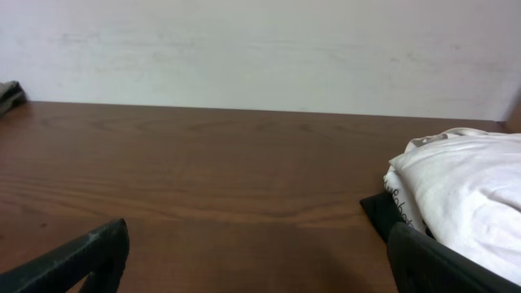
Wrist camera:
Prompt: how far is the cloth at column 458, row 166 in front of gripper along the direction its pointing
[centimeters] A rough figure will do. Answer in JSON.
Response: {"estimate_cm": 14}

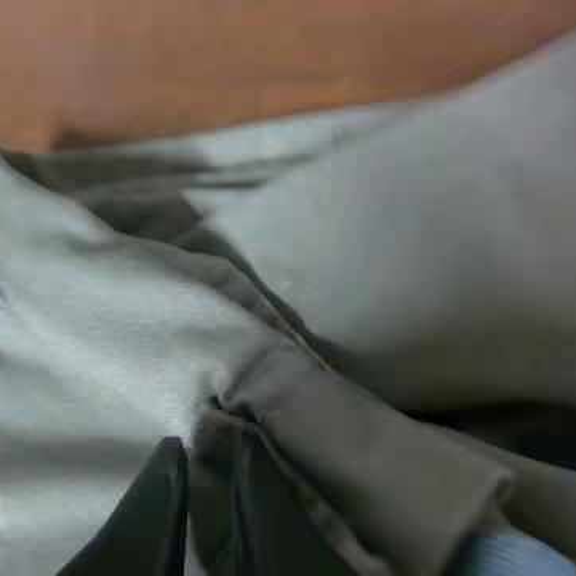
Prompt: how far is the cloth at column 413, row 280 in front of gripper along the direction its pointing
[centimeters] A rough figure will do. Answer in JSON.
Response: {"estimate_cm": 3}

